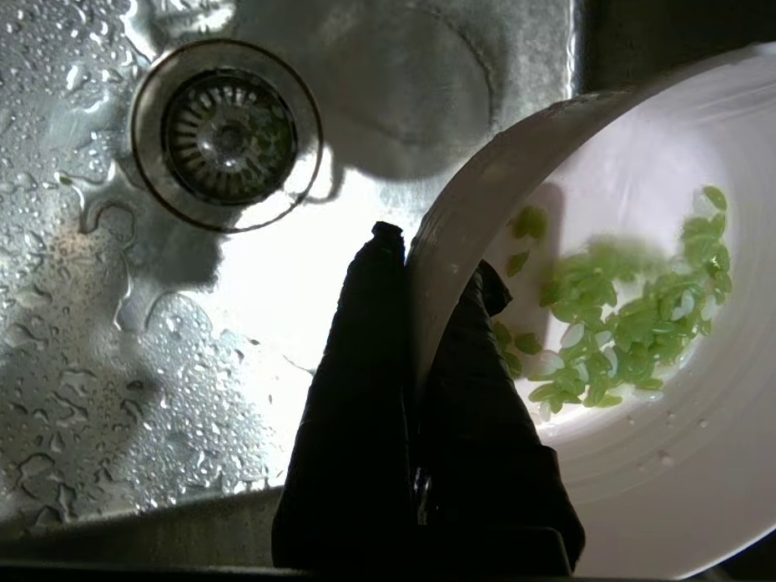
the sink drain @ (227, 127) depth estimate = 34.8 cm
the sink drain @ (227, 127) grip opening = 11.9 cm
